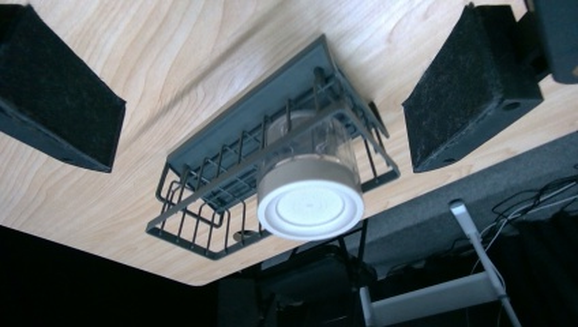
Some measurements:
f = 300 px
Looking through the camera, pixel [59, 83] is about 64 millimetres away.
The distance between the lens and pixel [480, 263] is 1780 millimetres.
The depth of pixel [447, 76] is 62 millimetres.
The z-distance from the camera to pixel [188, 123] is 319 millimetres.
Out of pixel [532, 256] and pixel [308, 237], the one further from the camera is pixel [532, 256].
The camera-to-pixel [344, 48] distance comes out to 263 millimetres.
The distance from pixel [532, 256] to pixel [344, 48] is 1964 millimetres.
